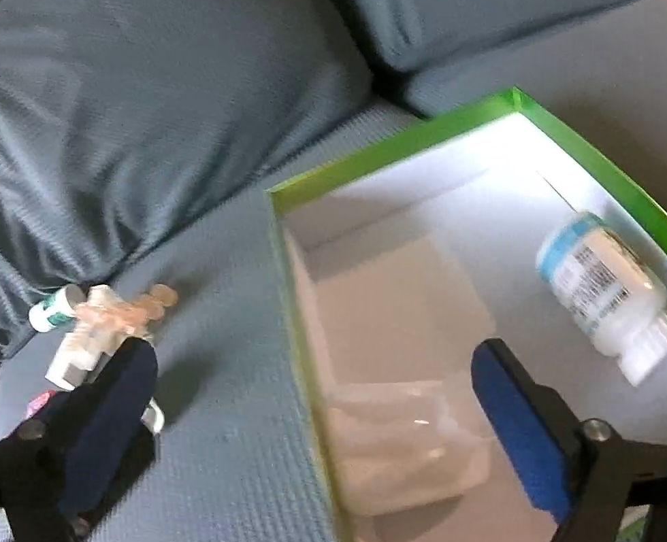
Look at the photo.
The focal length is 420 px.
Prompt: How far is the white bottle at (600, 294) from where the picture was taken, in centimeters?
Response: Approx. 18.0 cm

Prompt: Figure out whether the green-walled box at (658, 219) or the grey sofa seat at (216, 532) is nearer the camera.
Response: The green-walled box

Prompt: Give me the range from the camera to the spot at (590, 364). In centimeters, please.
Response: Approx. 19.8 cm

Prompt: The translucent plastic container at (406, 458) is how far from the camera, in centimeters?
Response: Approx. 15.8 cm

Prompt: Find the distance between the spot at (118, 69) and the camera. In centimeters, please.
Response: Approx. 32.7 cm

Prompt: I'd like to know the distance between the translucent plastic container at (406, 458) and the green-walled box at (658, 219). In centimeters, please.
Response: Approx. 17.2 cm

